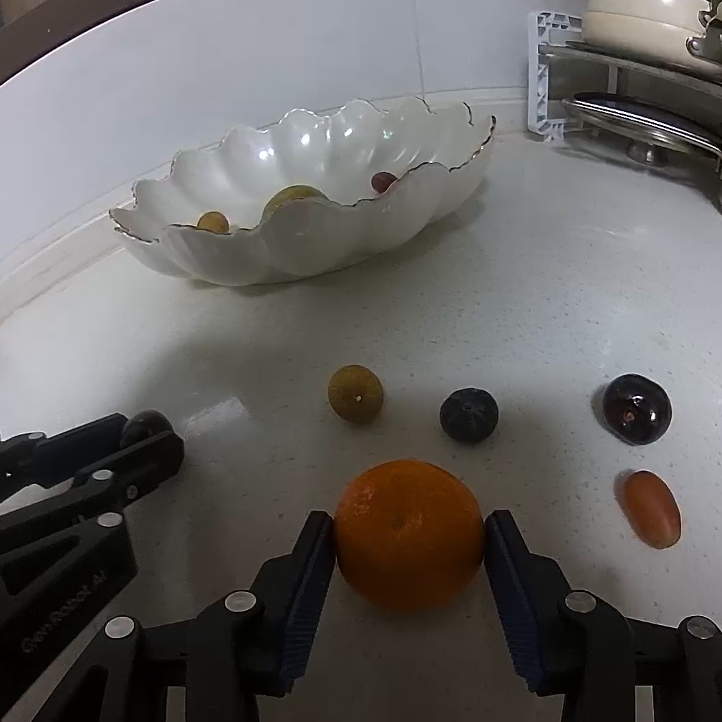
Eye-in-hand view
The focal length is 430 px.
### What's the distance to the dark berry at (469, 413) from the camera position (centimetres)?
15.8 cm.

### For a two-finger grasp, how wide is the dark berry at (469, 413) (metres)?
0.022 m.

